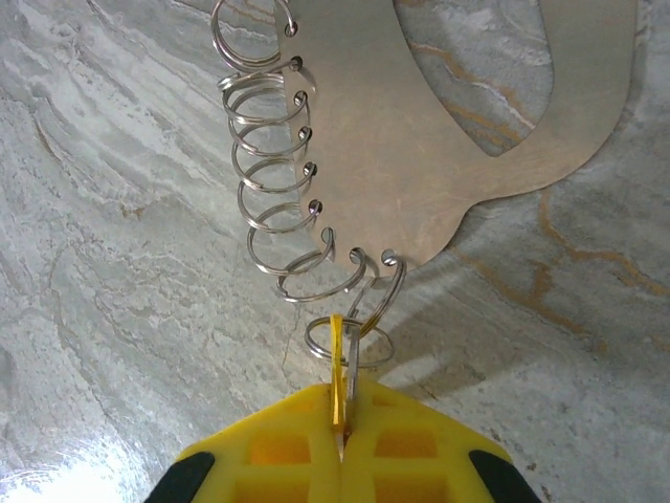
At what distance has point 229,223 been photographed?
0.126 m

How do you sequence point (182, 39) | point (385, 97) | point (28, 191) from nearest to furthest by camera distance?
point (385, 97), point (182, 39), point (28, 191)

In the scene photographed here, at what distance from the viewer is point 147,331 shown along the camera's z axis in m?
0.141

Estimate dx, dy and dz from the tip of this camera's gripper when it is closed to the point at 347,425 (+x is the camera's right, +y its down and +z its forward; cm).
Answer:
(0.1, -0.5, -2.1)

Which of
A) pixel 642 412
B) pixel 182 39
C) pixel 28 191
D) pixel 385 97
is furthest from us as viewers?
pixel 28 191

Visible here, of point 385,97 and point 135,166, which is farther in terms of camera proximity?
point 135,166

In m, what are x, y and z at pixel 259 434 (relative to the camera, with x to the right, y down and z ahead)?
(-0.013, 0.032, 0.071)

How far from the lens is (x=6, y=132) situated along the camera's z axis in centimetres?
17.8

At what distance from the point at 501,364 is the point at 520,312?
13 millimetres

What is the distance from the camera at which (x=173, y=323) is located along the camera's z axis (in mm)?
136

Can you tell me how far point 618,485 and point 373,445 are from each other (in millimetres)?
57

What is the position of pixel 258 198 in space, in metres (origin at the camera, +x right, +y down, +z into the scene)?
(-0.023, -0.016, 0.122)

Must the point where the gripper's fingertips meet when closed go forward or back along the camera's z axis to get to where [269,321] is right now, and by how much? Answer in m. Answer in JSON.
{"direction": "forward", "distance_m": 0.027}

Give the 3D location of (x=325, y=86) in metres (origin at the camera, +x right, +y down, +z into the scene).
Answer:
(-0.003, -0.046, 0.112)

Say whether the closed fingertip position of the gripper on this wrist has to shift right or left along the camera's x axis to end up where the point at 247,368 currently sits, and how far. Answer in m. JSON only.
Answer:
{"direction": "left", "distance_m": 0.028}

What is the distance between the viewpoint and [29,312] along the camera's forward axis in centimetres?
17.1

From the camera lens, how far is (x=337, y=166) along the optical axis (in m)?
0.111

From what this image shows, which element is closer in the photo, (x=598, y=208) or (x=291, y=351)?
(x=598, y=208)

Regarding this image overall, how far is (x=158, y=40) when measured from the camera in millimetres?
139

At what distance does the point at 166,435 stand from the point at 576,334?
0.128 m

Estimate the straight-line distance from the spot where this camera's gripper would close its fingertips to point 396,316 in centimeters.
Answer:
2.6

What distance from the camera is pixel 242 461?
0.063 m

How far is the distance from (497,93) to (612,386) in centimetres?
6.8

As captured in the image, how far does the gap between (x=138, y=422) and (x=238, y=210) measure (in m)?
0.085

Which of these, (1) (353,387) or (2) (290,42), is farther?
(2) (290,42)

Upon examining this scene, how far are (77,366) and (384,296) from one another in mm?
129

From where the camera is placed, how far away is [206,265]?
0.130m
